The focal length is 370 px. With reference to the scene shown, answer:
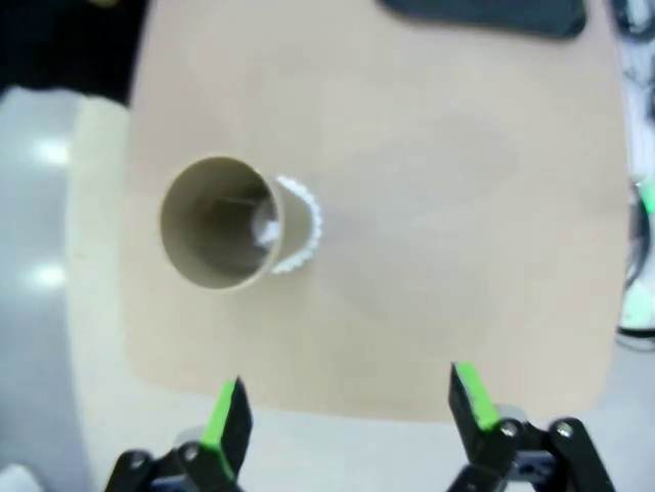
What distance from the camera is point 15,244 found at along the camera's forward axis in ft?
4.392

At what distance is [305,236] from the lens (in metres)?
0.329

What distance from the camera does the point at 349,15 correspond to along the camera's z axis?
1.151ft

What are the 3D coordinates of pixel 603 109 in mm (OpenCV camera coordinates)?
(312, -160, 316)

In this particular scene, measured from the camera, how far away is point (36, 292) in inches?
52.65

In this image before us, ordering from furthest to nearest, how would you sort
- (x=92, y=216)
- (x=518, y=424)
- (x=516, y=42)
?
1. (x=92, y=216)
2. (x=516, y=42)
3. (x=518, y=424)

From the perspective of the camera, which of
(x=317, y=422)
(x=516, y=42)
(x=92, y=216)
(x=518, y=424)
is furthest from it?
(x=92, y=216)

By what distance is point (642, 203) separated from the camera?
0.416 meters

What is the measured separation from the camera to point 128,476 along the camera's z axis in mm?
75

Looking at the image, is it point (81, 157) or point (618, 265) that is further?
point (81, 157)

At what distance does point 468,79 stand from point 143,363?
1.615 ft

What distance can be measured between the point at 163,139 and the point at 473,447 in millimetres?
416

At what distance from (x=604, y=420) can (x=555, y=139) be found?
0.547 m

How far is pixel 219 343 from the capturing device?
39.3cm

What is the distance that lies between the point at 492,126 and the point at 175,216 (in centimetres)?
30.6

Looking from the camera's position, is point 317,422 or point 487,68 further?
point 317,422

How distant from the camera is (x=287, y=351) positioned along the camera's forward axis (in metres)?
0.383

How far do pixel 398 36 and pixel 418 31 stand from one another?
0.074 feet

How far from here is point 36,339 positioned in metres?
1.350

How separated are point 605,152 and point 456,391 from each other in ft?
1.196

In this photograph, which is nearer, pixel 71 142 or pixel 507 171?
pixel 507 171

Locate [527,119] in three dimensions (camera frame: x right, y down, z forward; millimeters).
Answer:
(209, -137, 333)

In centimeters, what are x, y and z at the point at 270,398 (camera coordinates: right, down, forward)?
(-6.1, 16.2, 39.0)
